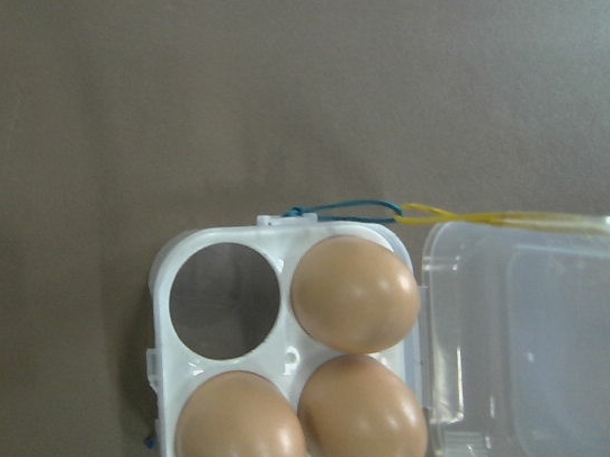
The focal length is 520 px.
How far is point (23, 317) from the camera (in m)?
0.201
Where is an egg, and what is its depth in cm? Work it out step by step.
Location: (239, 420)
Endpoints: (179, 417), (296, 417)
Apparent span = 296 − 179 = 117 px
Real span ≈ 4.1 cm
Depth = focal length × real span / apparent span = 520 × 4.1 / 117 = 18.2 cm
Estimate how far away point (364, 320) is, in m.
0.184
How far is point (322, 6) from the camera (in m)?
0.242
